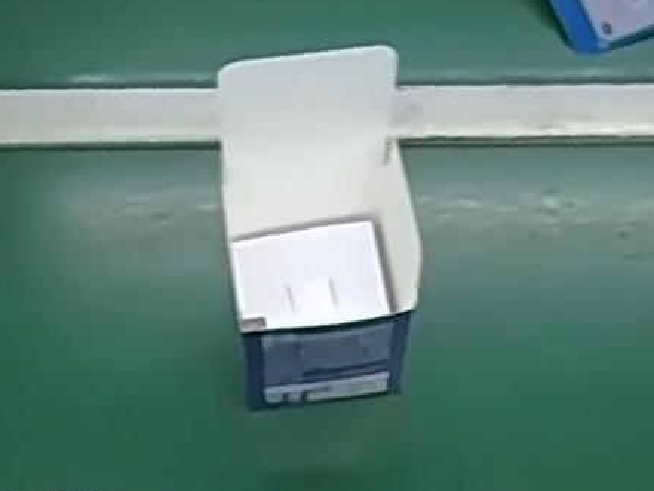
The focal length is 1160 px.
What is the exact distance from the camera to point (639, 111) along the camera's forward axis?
68.6 centimetres

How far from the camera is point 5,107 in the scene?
0.686 m

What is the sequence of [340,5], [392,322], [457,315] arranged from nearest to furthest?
[392,322], [457,315], [340,5]

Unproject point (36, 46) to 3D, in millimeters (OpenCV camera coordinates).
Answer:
(-217, -149, 867)

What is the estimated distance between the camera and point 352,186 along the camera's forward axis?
0.561 m

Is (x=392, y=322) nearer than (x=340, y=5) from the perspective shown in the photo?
Yes

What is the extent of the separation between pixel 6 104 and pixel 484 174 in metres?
0.286

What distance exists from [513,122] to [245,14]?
0.842 feet

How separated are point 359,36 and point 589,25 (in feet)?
0.613

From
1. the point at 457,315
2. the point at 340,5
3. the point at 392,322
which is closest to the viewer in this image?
the point at 392,322

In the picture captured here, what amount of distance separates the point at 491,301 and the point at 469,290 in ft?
0.047

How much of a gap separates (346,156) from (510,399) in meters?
0.193

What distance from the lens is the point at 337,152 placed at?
1.810ft

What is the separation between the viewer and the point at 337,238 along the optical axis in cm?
58.9

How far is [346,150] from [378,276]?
77 millimetres

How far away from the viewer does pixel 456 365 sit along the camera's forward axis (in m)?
0.664

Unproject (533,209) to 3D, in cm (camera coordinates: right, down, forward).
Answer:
(11.9, -2.1, 67.1)

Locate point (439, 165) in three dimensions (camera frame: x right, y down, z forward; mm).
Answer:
(68, -48, 697)

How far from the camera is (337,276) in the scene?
58.9 cm

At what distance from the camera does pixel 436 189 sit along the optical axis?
0.685m

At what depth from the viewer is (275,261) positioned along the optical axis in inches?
22.97

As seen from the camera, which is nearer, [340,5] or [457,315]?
[457,315]
